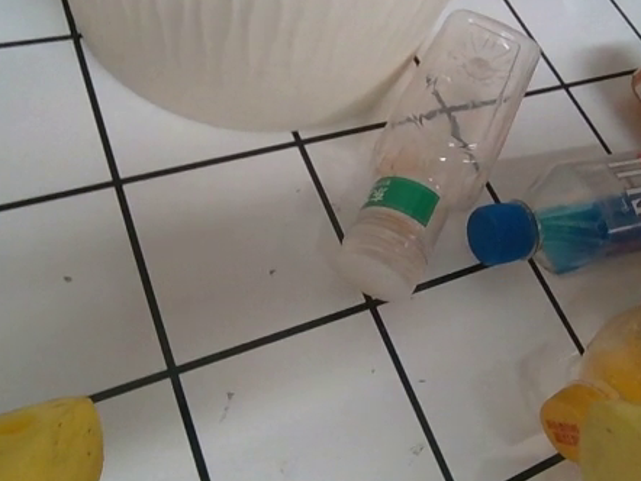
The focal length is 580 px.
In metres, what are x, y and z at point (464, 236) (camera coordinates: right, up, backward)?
(0.080, 0.002, -0.317)

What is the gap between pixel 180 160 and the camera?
0.302 m

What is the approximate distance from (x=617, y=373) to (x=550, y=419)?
0.037m

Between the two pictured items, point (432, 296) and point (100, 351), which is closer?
point (100, 351)

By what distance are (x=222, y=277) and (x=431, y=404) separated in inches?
4.58

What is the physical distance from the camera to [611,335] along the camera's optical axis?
268 millimetres

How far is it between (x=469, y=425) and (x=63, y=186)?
0.227 m

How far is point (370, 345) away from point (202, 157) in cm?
13.1

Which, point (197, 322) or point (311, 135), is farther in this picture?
point (311, 135)

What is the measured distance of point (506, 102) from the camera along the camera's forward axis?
0.298 meters

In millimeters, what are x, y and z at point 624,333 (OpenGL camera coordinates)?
(141, -43, -263)

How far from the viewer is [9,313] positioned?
9.90 inches

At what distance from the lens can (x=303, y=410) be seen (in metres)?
0.259

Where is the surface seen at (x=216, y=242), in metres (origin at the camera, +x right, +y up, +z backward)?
(-0.051, -0.001, -0.286)

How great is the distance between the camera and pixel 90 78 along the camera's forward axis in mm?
311

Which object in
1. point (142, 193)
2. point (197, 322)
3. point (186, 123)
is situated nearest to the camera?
point (197, 322)

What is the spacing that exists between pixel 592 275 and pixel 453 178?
109 mm

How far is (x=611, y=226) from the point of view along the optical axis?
278 millimetres

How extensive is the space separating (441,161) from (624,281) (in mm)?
137

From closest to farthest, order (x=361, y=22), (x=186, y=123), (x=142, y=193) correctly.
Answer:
(x=361, y=22) < (x=142, y=193) < (x=186, y=123)

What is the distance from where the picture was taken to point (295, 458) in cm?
25.0

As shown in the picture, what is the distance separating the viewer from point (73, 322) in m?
0.256

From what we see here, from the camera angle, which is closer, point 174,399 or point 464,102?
point 174,399
